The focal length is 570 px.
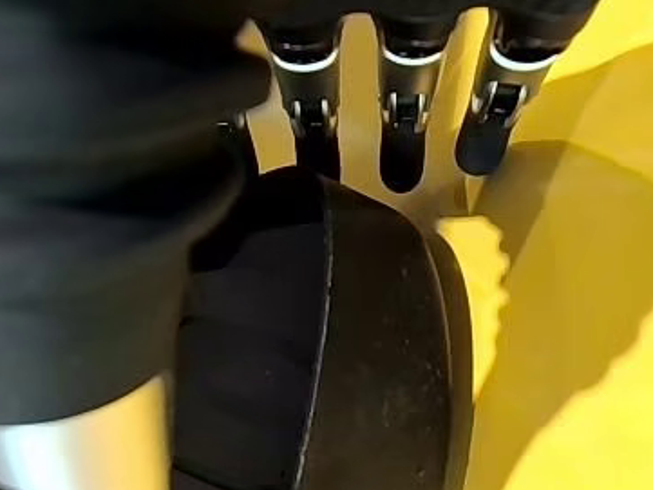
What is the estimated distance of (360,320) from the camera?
0.12 metres

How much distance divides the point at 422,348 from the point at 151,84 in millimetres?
100

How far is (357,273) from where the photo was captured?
126 millimetres

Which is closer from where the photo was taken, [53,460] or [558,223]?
[53,460]

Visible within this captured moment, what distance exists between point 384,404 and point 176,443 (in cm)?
12.7

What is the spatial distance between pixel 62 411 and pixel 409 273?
90 mm

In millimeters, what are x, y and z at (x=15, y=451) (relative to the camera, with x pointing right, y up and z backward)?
(-34, -23, -64)

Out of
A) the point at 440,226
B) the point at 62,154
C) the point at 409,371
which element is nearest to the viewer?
the point at 62,154

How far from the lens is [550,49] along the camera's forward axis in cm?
10.7

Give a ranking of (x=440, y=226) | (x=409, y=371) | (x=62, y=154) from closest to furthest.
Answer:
1. (x=62, y=154)
2. (x=409, y=371)
3. (x=440, y=226)

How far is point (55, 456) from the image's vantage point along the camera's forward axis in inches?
2.58

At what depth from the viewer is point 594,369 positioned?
0.424 ft

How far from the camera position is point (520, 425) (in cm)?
14.3

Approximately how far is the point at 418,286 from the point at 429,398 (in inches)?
1.06

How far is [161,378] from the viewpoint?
7.0cm

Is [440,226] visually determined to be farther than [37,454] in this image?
Yes

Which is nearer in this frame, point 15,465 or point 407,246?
point 15,465

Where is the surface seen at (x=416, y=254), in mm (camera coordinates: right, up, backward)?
(23, -2, -141)

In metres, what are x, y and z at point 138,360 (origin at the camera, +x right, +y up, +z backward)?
(-0.021, -0.013, -0.064)

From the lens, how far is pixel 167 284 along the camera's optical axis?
61mm

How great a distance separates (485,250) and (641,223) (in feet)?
0.15

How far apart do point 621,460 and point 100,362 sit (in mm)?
113

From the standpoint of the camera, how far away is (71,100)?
1.81 inches
